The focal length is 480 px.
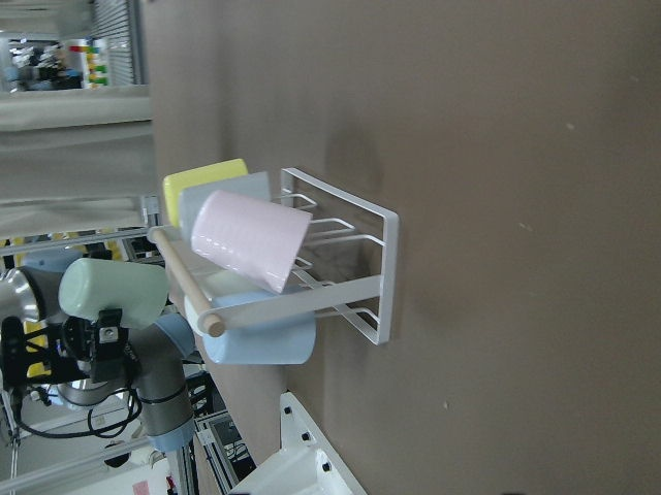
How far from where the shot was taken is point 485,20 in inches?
11.96

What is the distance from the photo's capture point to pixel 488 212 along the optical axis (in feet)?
1.068

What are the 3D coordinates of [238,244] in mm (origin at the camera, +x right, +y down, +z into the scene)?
(-73, -1, 374)

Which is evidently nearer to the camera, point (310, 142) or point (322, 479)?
point (310, 142)

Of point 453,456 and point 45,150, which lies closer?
point 453,456

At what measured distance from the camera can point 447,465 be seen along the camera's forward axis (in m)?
0.410

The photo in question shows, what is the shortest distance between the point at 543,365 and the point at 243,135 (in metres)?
0.579

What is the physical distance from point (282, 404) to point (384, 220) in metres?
0.428

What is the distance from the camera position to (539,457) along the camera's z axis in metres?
0.318

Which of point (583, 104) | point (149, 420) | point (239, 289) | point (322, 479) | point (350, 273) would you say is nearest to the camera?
point (583, 104)

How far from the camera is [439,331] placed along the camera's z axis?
0.392 m

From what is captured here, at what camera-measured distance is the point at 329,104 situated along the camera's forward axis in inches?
19.47

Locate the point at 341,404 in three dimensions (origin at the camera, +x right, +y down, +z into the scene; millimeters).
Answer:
(12, 193, 579)

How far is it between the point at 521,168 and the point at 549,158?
0.021 m

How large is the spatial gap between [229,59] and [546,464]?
690 mm

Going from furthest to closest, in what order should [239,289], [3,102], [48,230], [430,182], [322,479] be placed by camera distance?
[48,230] → [3,102] → [322,479] → [239,289] → [430,182]

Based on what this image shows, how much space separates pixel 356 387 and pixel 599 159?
368mm

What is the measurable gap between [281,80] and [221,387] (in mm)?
829

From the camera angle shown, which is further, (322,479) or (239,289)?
(322,479)

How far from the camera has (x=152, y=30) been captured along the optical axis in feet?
4.192

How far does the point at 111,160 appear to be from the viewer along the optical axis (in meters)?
1.991

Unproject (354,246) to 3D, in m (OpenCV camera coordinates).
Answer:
(0.024, 0.001, 0.493)

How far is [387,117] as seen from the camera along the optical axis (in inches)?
16.12
